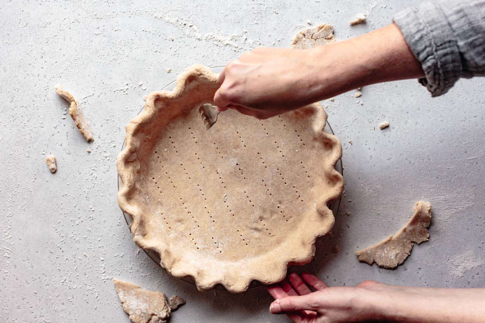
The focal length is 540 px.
**What is the distance between the glass pie plate located at (253, 283) and the unbaked pie dough located at (227, 187), measured point to point, in mm?**
Around 110 millimeters.

**is the unbaked pie dough located at (227, 187) thinner than 540 millimeters across
Reply YES or NO.**
YES.

**Can the hand, opened 600 millimeters, get around the glass pie plate? Reply YES or NO.**
YES.

